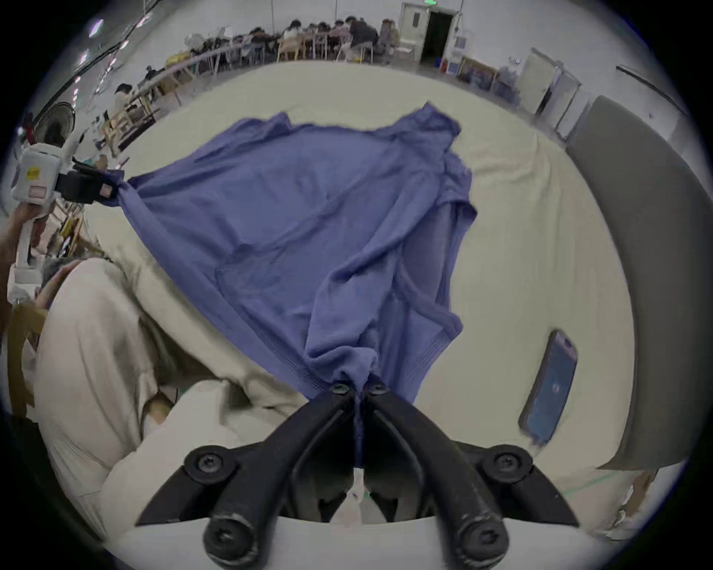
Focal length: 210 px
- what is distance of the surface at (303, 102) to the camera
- 415 mm
